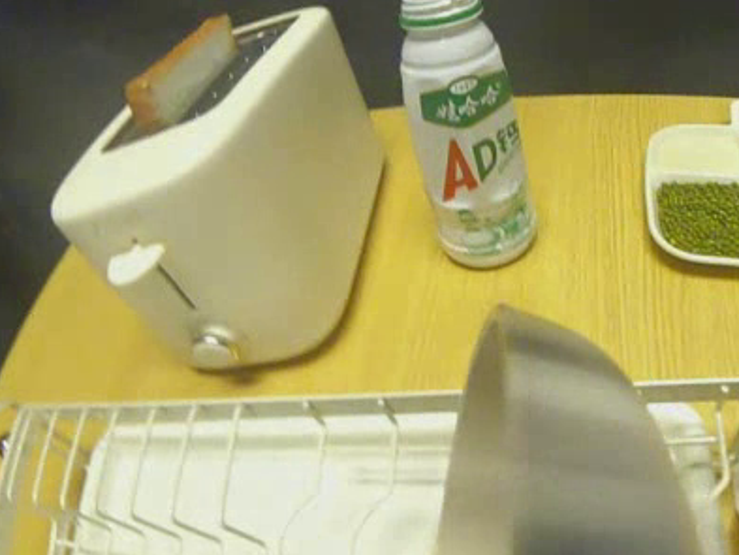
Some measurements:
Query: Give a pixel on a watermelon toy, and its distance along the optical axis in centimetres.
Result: Not found.
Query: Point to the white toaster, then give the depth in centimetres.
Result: (234, 196), 28.3 centimetres
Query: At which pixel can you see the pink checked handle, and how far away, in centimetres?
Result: Not in the image.
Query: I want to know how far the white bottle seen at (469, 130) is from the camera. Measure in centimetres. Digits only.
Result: 29.8
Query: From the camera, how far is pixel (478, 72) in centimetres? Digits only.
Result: 28.0
